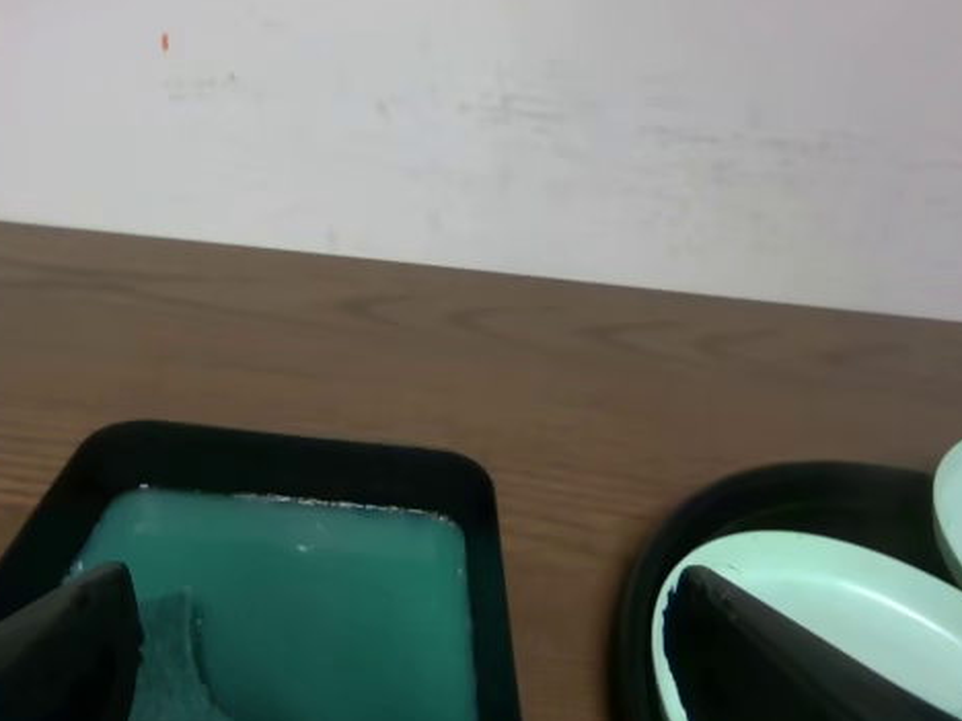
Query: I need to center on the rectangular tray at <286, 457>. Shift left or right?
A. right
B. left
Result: B
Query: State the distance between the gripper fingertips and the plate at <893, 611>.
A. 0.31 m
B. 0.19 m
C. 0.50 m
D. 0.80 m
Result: A
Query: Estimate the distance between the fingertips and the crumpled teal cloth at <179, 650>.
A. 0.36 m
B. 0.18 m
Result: B
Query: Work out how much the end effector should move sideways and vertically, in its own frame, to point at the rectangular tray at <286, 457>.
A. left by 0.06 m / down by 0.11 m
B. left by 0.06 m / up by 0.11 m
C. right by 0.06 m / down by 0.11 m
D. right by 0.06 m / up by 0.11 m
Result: A
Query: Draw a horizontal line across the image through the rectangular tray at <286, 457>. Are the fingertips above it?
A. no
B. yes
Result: A
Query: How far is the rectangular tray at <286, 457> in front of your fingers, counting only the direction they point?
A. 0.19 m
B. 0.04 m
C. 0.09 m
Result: A
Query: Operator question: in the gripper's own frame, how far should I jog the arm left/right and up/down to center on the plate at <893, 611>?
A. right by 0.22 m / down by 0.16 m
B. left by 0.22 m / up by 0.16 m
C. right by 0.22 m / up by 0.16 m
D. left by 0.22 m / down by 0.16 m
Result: A
